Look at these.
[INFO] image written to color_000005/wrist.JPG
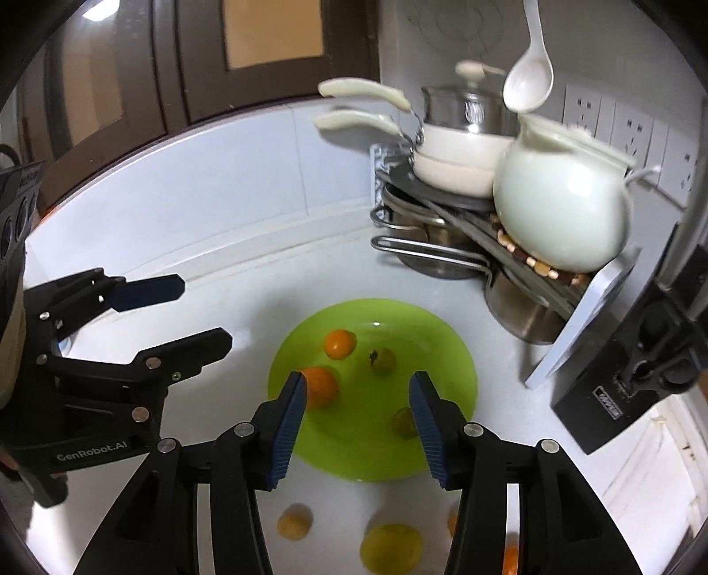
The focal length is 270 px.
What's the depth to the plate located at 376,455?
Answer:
219 mm
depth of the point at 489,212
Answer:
285 mm
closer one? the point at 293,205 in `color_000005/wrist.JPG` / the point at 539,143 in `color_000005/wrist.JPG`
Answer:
the point at 539,143 in `color_000005/wrist.JPG`
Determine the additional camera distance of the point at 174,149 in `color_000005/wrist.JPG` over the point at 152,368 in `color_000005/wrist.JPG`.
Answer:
211 mm
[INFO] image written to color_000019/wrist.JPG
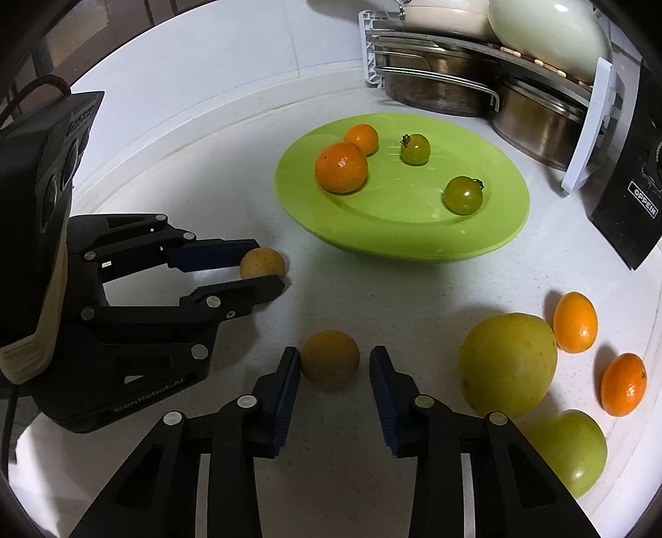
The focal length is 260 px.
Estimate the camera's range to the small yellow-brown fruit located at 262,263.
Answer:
142 mm
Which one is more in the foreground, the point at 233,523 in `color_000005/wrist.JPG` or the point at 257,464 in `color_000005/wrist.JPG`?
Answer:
the point at 233,523 in `color_000005/wrist.JPG`
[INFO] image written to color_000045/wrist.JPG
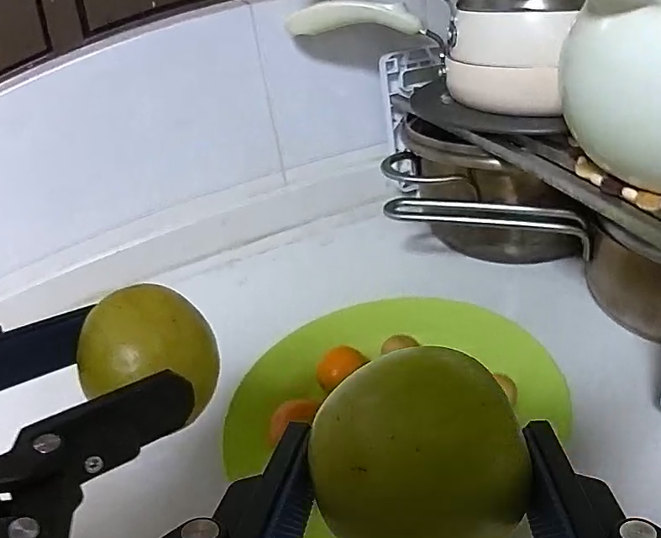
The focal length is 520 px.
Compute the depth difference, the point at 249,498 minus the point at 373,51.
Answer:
-429 mm
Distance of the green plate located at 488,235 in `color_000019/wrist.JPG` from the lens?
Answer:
139 mm
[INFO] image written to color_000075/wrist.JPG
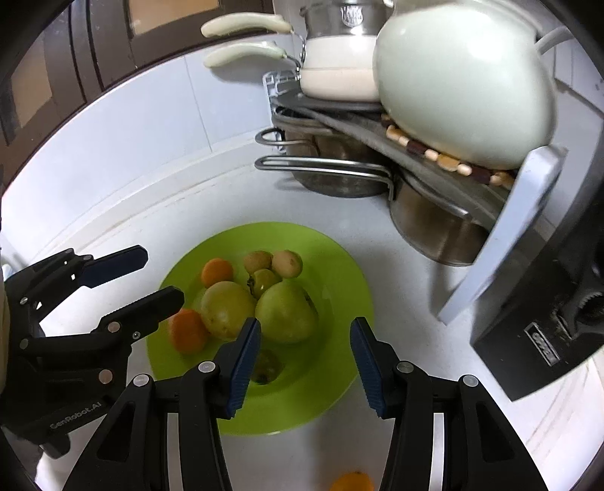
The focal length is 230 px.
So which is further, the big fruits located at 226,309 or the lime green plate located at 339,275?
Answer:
the lime green plate
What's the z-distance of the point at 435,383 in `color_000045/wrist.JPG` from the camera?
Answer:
94 mm
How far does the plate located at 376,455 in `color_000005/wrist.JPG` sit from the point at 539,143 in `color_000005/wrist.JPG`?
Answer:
302 mm
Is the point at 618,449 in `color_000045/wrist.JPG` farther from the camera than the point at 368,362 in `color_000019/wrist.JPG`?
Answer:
yep
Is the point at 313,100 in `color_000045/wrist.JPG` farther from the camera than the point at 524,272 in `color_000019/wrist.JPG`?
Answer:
yep
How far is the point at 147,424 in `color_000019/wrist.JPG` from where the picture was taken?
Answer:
114 mm
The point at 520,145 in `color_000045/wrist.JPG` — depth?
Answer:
362 mm
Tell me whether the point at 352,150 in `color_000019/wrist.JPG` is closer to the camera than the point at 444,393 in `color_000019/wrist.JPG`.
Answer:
nope
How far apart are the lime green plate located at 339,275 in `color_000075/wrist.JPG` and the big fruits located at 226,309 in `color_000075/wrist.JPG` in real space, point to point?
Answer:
106 mm
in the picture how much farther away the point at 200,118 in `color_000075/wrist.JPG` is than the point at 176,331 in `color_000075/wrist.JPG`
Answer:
151 mm
